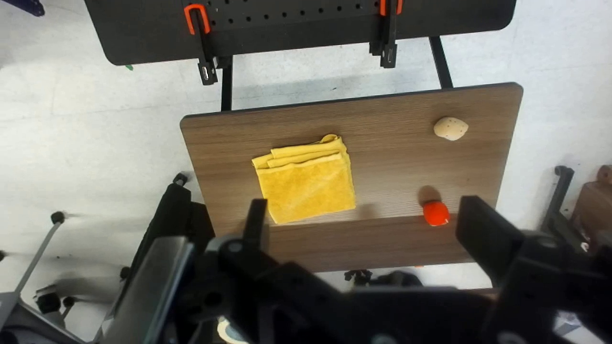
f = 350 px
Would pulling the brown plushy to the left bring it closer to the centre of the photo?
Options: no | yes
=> yes
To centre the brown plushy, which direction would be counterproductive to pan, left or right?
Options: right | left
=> left
